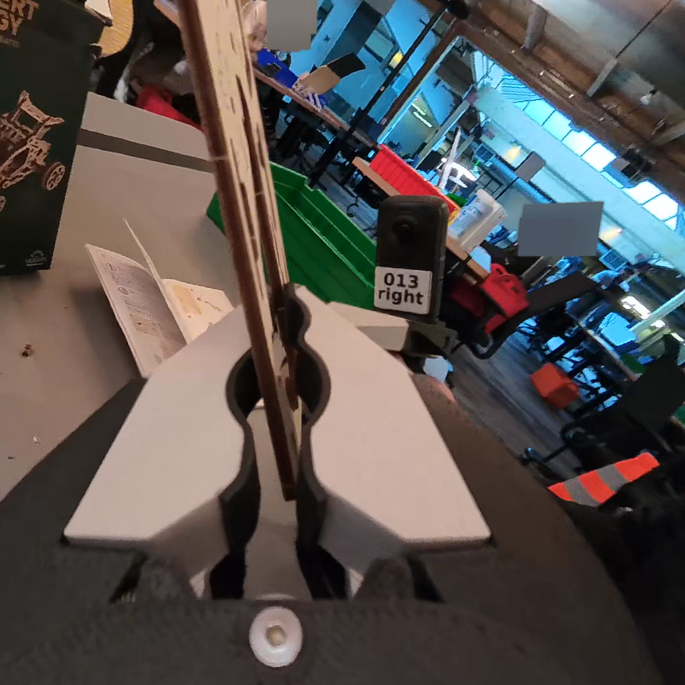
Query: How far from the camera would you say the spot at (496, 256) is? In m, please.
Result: 2.903m
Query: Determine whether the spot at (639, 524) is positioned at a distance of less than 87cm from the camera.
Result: Yes
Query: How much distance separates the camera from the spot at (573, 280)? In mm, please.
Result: 2582mm
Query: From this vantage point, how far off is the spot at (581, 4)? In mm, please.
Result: 3741mm
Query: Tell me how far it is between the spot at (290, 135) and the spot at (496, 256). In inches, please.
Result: 96.5in
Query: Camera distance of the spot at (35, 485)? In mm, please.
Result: 64mm
